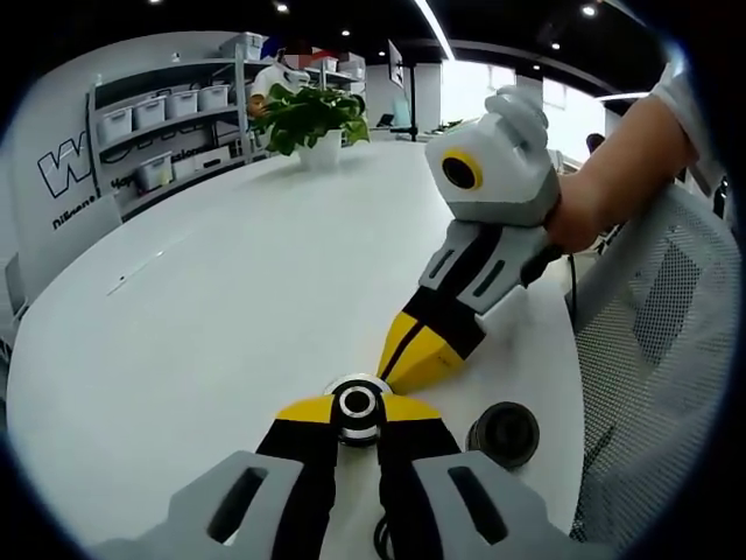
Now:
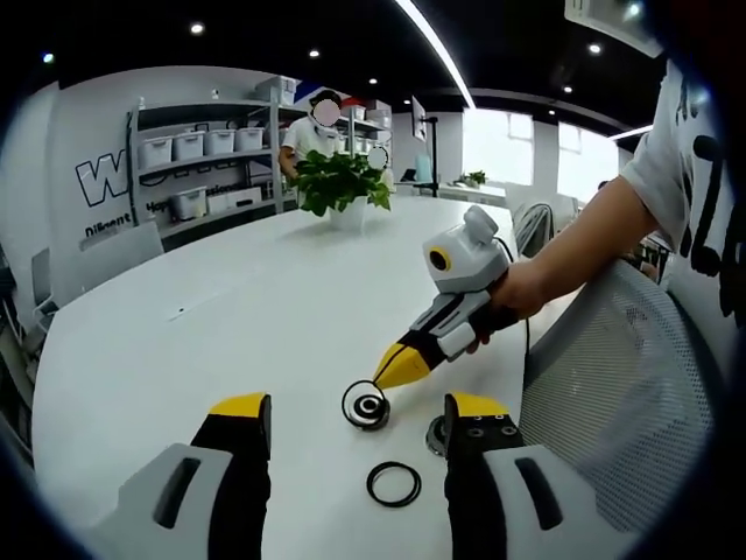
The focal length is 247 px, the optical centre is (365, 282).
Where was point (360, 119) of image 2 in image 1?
[332, 71]
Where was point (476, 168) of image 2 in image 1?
[455, 118]
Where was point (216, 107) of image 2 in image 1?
[177, 71]
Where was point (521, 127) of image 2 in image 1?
[503, 80]
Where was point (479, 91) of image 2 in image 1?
[459, 43]
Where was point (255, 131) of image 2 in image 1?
[220, 88]
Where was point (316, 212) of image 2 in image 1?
[283, 152]
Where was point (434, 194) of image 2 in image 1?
[413, 139]
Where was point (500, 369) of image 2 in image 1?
[542, 319]
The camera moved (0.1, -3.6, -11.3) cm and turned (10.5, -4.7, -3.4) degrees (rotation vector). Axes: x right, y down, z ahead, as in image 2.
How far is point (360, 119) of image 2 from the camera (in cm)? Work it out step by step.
Same point in image 1: (332, 71)
Lens distortion: too large to triangulate
Estimated depth ≈ 331.1 cm
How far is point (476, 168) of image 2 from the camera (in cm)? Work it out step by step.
Same point in image 1: (455, 118)
Lens distortion: too large to triangulate
Estimated depth ≈ 451.6 cm
